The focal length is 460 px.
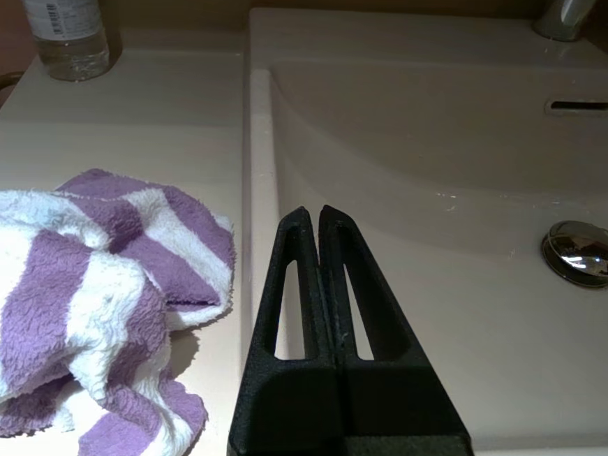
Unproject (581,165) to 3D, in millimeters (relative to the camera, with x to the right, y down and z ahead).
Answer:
(273, -61, 469)

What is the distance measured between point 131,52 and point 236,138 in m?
0.196

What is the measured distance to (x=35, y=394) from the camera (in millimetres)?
190

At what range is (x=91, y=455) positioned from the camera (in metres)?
0.189

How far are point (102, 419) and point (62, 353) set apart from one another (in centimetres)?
4.2

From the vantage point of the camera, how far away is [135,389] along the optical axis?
19.4cm

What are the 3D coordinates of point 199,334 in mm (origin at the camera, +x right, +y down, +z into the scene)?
(-59, 60, 251)

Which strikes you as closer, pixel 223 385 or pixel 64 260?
pixel 64 260

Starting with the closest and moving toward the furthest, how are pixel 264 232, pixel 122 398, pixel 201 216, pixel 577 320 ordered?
pixel 122 398 → pixel 264 232 → pixel 201 216 → pixel 577 320

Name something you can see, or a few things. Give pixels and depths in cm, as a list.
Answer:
- sink basin (454, 160): 45.3 cm
- round chrome drain plug (584, 253): 39.0 cm
- counter (133, 117): 39.7 cm

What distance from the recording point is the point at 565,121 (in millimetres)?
451

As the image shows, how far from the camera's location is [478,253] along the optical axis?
0.392 meters

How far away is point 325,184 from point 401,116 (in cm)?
10.4

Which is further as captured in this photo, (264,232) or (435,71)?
(435,71)

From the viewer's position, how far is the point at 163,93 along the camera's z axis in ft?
1.422

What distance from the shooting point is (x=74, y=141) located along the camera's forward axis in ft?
1.202

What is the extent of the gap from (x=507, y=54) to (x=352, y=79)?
147mm

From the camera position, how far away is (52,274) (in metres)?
0.185
